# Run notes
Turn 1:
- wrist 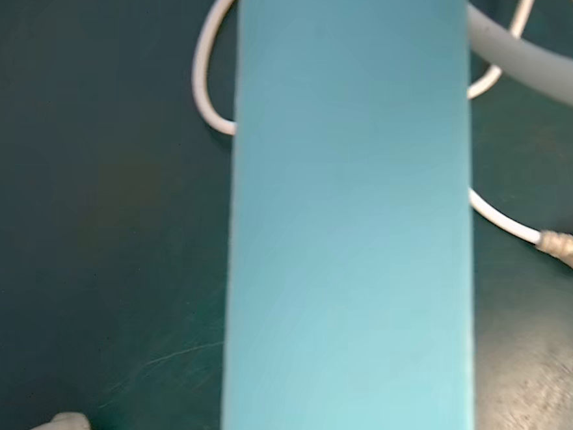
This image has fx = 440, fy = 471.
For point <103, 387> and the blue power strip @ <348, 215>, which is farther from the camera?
Point <103, 387>.

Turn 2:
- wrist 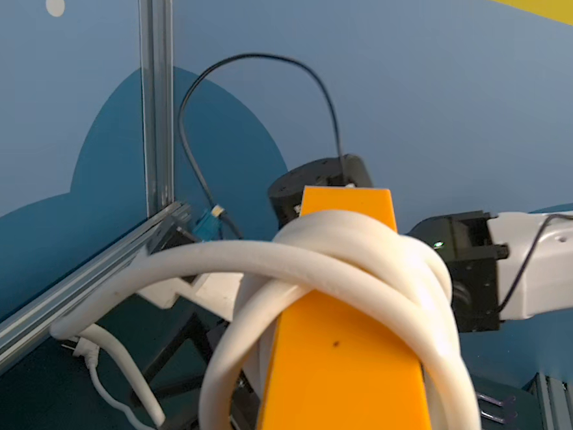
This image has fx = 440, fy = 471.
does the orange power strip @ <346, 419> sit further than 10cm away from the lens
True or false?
False.

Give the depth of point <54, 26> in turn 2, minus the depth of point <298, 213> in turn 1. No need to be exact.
46cm.

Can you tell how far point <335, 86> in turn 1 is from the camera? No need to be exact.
7cm.

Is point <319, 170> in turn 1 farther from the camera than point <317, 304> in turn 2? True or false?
False.

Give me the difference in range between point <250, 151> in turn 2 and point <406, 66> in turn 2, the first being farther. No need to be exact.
13cm.

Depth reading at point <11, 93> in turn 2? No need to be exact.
50cm.

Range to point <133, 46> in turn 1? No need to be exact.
28cm.

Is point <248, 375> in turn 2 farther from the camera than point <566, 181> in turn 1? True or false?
False.

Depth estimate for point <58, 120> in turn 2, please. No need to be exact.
57cm.

